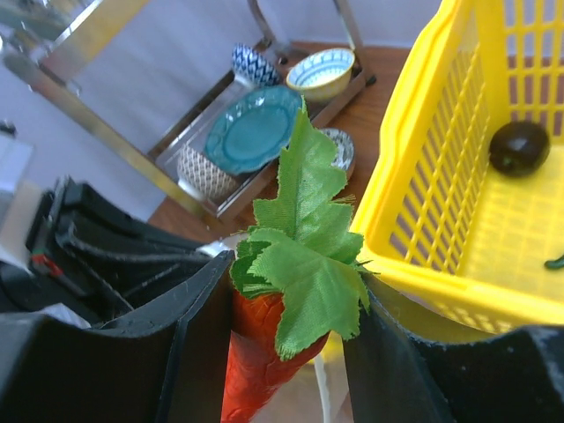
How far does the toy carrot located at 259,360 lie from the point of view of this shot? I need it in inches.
About 5.1 inches.
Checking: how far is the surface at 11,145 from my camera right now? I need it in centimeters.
About 17.8 centimeters.
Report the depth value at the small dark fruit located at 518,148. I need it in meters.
About 0.387 meters.
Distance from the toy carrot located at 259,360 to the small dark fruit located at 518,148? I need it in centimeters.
About 39.6 centimeters.
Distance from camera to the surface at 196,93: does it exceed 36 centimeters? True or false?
True.
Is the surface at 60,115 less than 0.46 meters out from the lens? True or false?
False.
